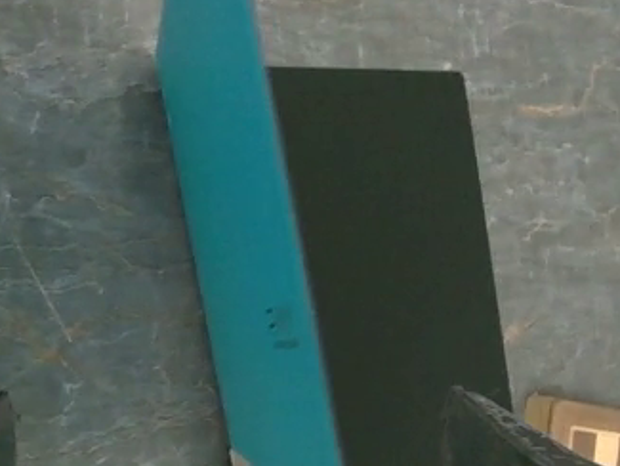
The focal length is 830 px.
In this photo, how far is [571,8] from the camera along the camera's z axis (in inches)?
27.54

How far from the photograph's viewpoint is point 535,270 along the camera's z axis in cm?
65.3

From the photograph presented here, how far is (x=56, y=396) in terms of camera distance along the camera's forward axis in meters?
0.410

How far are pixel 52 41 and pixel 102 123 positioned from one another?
48 mm

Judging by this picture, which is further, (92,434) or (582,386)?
(582,386)

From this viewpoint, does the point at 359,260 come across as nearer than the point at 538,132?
Yes

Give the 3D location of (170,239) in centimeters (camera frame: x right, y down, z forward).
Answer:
(-7.9, 0.4, 45.8)

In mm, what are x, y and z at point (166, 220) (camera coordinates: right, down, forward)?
(-81, -6, 458)

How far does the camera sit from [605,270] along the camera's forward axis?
0.709 m

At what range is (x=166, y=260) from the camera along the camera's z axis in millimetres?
456

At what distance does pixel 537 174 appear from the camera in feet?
2.168

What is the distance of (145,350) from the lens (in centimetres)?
44.3

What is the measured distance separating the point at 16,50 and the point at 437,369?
34.5 cm

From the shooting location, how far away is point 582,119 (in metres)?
0.700

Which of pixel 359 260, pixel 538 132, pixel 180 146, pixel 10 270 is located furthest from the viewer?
pixel 538 132

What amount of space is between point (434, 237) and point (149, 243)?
0.220 meters

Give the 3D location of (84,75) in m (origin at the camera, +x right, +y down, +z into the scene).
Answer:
(-0.119, -0.082, 0.435)

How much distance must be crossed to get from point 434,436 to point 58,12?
0.365 meters

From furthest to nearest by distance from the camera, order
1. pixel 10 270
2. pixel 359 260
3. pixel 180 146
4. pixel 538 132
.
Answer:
1. pixel 538 132
2. pixel 359 260
3. pixel 180 146
4. pixel 10 270

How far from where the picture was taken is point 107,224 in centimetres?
43.6

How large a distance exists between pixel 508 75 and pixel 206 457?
368mm

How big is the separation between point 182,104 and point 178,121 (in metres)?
0.025

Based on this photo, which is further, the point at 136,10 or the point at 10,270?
the point at 136,10
